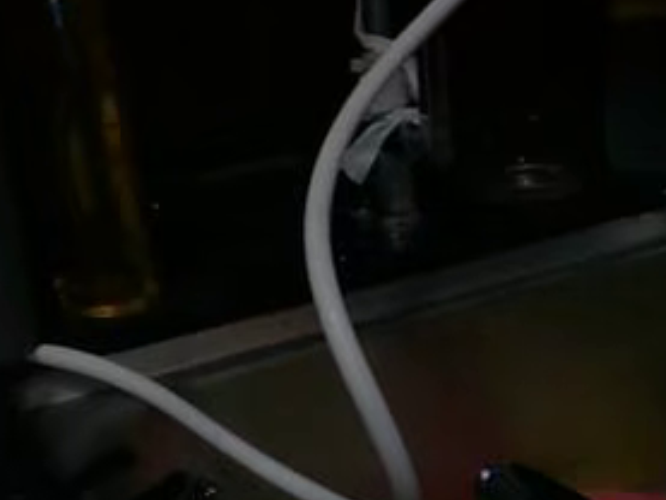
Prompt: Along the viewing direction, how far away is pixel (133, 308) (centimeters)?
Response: 54 cm.

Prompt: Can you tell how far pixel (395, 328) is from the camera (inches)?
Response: 23 in.

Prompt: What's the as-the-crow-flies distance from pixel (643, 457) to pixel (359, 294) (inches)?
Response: 9 in.

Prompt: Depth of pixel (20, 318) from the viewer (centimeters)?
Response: 48 cm.

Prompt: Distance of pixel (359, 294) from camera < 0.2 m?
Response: No.

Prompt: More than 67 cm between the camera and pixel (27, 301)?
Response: No.

